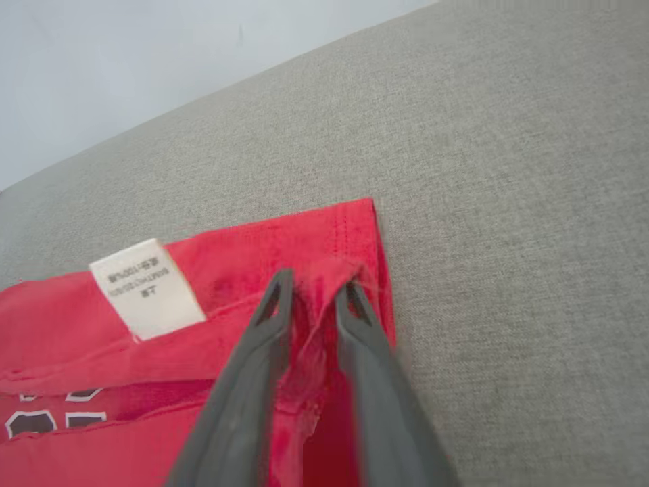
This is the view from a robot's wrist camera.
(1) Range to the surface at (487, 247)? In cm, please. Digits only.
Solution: 13.9
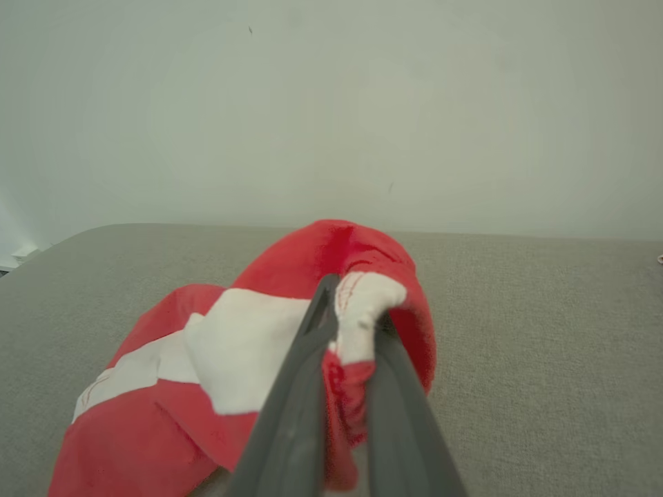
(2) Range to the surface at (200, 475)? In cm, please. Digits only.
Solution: 18.6
